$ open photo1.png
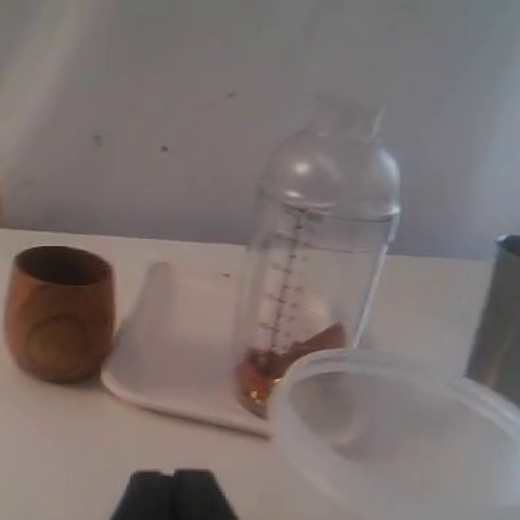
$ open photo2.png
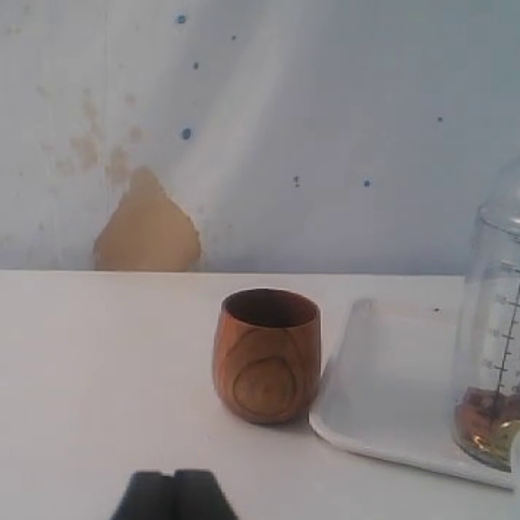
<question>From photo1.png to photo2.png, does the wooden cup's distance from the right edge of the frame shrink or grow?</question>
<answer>shrink</answer>
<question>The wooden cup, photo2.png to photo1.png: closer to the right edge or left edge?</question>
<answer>left edge</answer>
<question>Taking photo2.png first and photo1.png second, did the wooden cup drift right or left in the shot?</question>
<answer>left</answer>
